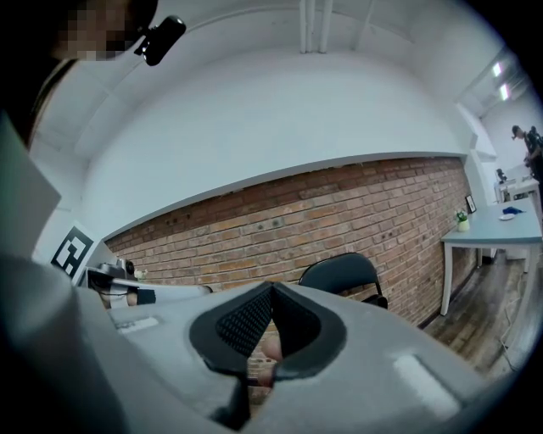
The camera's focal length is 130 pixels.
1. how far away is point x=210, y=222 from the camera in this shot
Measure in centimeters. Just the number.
72.0
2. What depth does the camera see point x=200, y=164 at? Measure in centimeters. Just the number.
61.8
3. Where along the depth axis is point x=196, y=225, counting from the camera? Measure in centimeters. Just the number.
72.6
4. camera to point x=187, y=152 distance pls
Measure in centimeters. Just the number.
63.8
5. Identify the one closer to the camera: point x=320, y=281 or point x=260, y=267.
point x=320, y=281
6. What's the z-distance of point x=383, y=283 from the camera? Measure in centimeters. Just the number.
59.2
